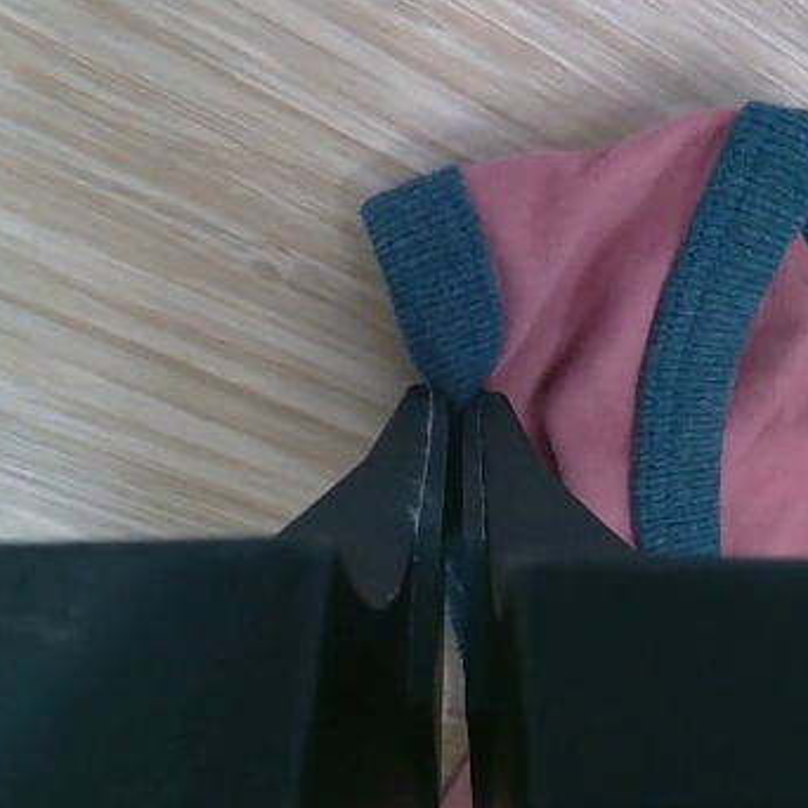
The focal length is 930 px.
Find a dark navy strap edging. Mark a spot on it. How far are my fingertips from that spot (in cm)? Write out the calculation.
Where the fingertips would meet: at (456, 411), depth ≈ 14.9 cm
Dark navy strap edging: at (426, 230), depth ≈ 13.9 cm
Forward = object depth − fingertip depth = 13.9 − 14.9 = -1.0 cm
Right of the fingertips ≈ -0.4 cm
Down from the fingertips ≈ -2.8 cm
Total distance = √(forward² + right² + down²) = √((-1.0)² + (-0.4)² + (-2.8)²) = 3.0 cm
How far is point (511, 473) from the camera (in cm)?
10.4
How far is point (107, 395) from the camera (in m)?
0.138
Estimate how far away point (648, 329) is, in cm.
15.5
